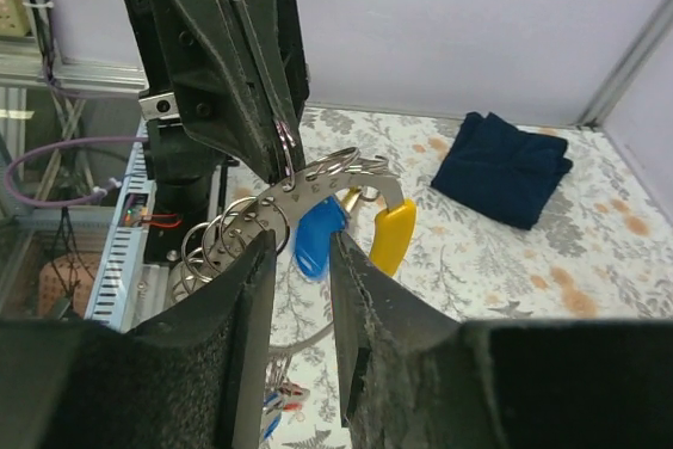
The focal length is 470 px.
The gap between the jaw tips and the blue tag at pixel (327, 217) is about 0.02 m.
